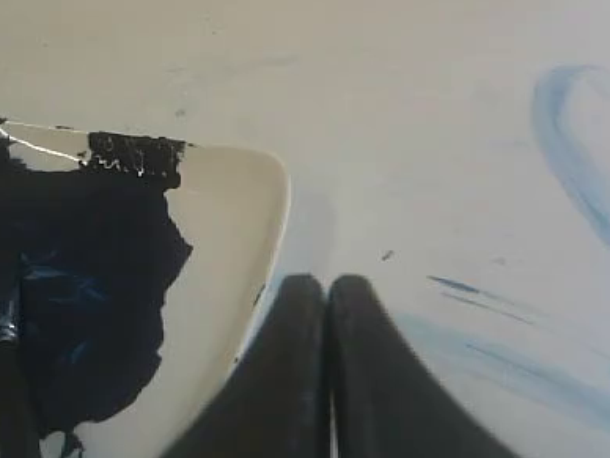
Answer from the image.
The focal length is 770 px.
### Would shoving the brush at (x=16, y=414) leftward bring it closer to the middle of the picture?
No

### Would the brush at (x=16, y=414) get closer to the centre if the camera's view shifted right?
No

